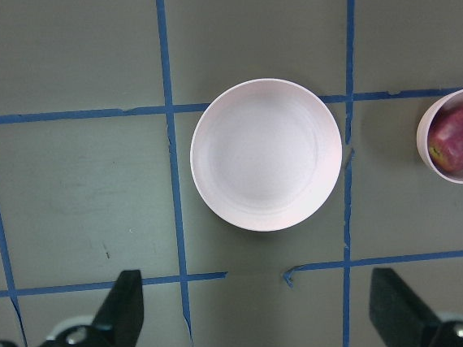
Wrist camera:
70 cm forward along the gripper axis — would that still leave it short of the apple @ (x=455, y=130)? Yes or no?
No.

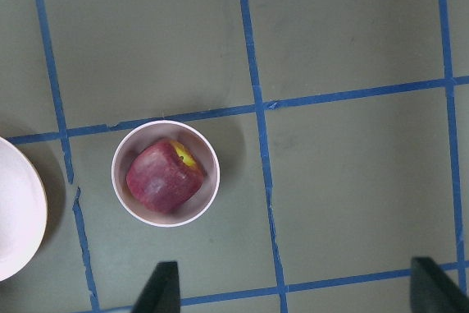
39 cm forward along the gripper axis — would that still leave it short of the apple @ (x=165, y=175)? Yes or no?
No.

